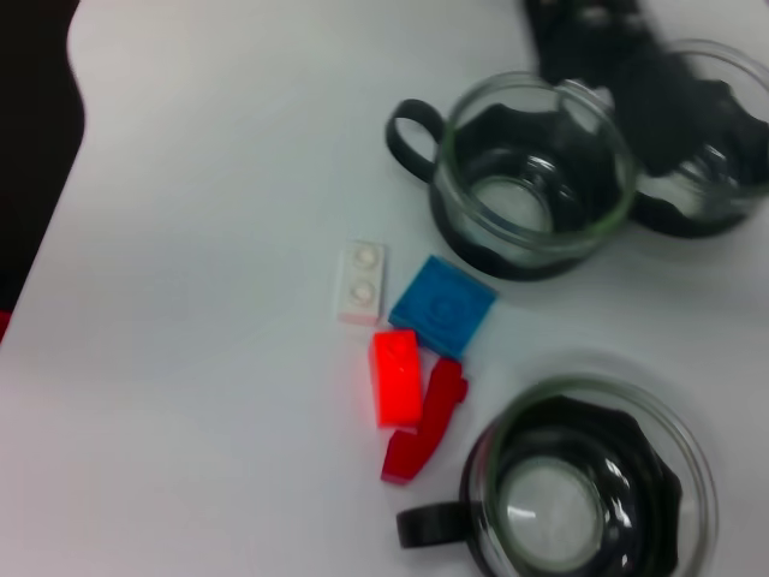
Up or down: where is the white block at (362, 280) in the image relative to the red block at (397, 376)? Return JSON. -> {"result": "up"}
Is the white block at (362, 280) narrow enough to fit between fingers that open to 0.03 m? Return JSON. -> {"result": true}
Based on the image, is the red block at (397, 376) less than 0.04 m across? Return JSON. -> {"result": true}
